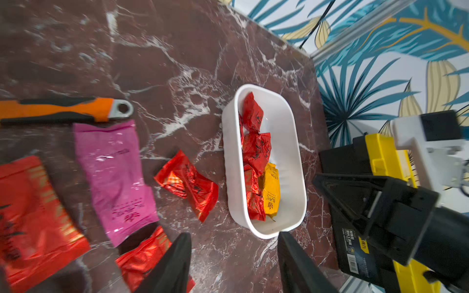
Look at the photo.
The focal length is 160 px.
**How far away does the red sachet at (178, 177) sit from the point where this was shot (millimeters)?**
Approx. 239 mm

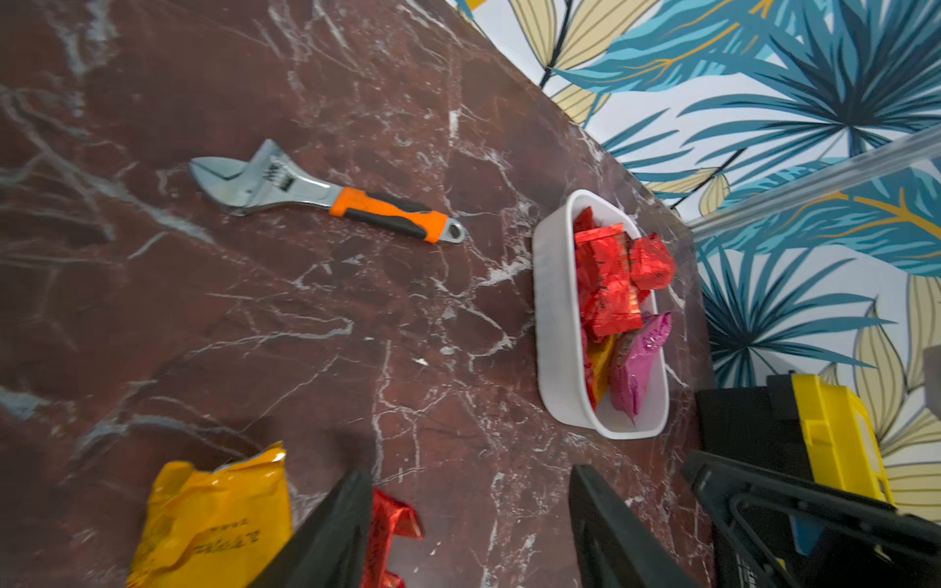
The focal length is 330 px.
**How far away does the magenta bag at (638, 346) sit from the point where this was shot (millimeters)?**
Approx. 356 mm

